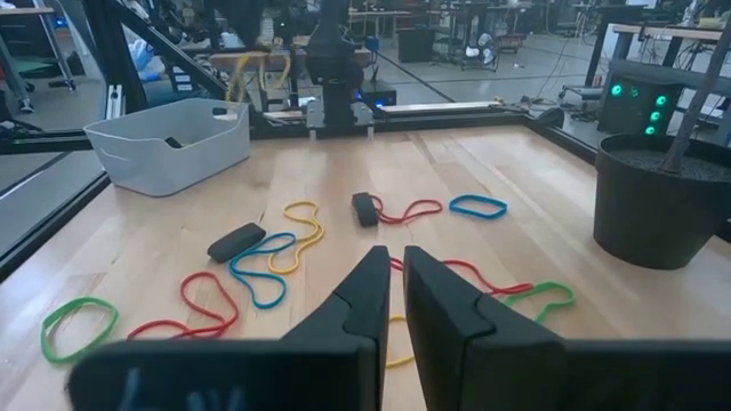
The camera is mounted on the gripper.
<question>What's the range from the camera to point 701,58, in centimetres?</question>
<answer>322.3 cm</answer>
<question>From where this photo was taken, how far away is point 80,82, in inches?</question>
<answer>168.6 in</answer>
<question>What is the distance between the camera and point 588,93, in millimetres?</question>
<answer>3683 mm</answer>
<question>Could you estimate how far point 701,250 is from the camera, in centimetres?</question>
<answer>36.6 cm</answer>
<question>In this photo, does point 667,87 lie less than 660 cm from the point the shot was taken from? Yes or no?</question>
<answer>yes</answer>
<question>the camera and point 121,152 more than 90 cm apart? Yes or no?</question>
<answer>no</answer>
